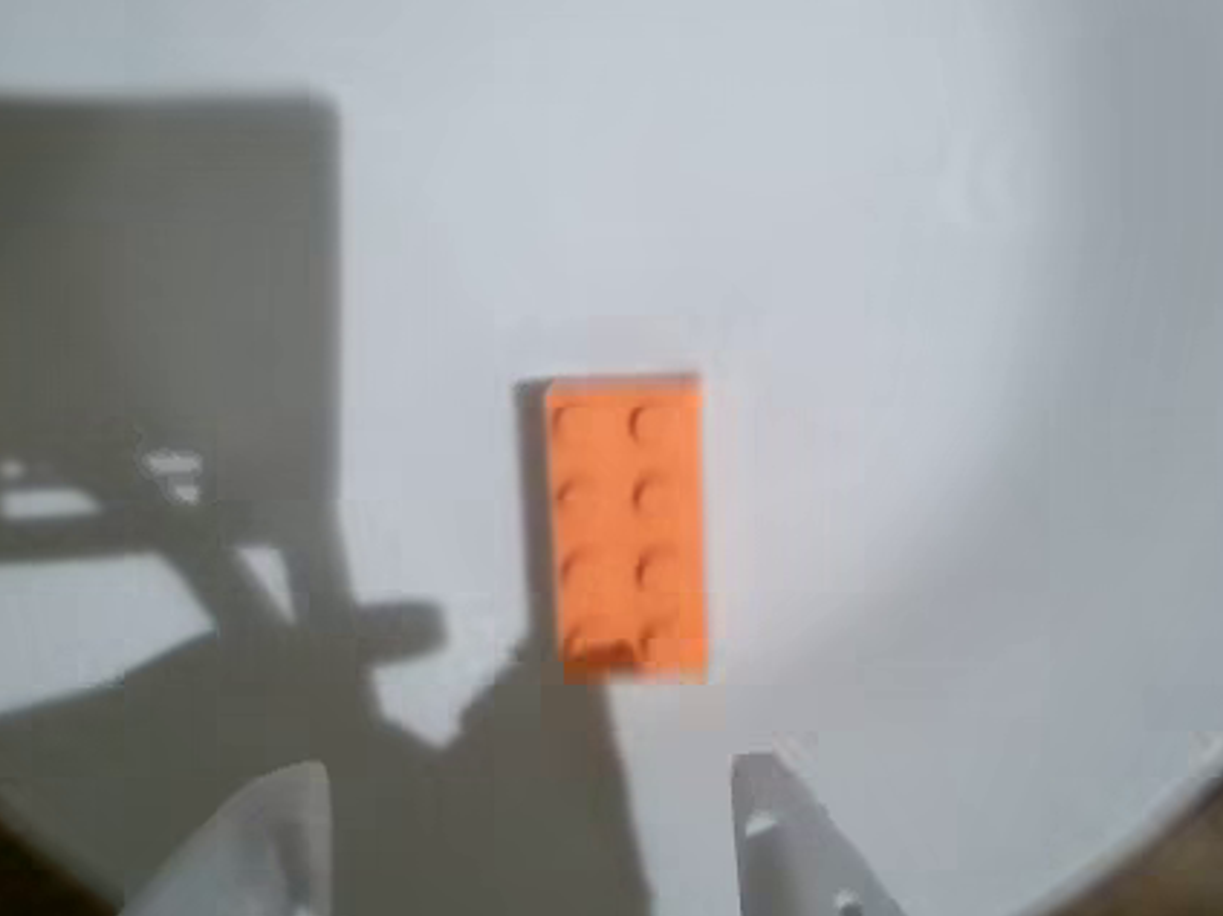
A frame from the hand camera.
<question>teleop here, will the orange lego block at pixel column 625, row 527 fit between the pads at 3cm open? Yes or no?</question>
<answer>Yes</answer>
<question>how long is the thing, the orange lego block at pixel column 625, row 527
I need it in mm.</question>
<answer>Roughly 35mm.</answer>
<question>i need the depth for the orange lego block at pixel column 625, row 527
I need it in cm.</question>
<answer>Somewhere near 11.7cm.</answer>
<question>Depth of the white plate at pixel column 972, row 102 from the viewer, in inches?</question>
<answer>Looks like 4.8in.</answer>
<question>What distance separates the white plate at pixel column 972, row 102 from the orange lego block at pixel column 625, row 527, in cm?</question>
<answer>My estimate is 6.6cm.</answer>
